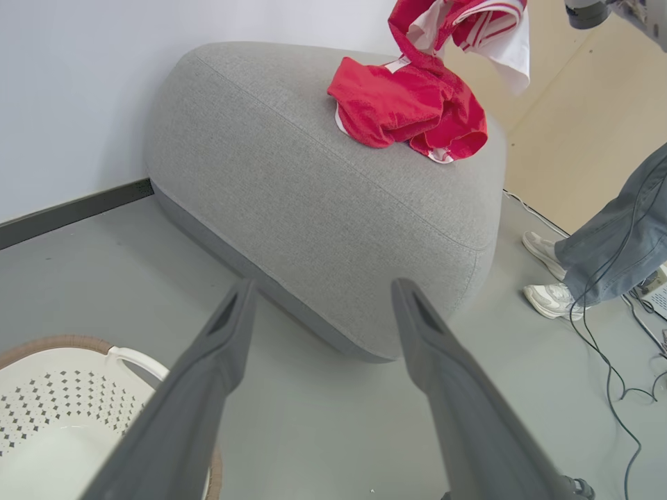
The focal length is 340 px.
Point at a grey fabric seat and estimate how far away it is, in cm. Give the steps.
Pixel: (333, 216)
Opposite edges: (164, 82), (485, 276)
Apparent size = sqrt((485 - 164)**2 + (276 - 82)**2) = 375 px
Actual size ~ 51.1 cm
Depth = focal length * actual size / apparent size = 340 * 51.1 / 375 = 46.3 cm
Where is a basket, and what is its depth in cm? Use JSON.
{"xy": [14, 431], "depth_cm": 30.5}
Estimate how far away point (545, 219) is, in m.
1.58
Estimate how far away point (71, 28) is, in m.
0.36
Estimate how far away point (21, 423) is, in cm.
30.7
